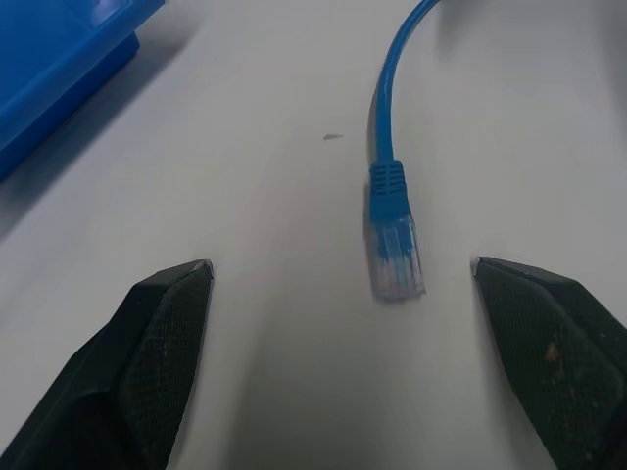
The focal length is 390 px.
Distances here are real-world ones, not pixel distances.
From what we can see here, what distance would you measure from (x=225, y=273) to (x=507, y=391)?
7.4cm

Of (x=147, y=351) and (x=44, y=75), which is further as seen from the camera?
(x=44, y=75)

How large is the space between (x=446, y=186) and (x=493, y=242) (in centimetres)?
2.0

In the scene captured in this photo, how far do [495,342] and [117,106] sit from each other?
153mm

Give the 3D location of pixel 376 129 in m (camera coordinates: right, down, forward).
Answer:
(0.020, -0.033, 0.121)

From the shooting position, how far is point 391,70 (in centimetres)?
13.5

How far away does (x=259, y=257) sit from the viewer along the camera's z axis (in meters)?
0.106

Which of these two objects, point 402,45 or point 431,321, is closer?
point 431,321

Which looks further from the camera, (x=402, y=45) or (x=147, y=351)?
(x=402, y=45)

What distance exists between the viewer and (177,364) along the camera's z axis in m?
0.076

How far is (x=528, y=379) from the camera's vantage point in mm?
74

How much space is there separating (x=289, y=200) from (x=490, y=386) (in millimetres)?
71

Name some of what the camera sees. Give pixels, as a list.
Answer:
- blue cable [396, 243]

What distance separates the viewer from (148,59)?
163mm

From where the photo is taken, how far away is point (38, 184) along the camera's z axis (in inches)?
5.14

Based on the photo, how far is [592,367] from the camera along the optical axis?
5.9 centimetres

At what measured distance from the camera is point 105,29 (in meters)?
0.126

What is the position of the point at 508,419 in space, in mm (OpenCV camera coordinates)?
(43, 40, 83)
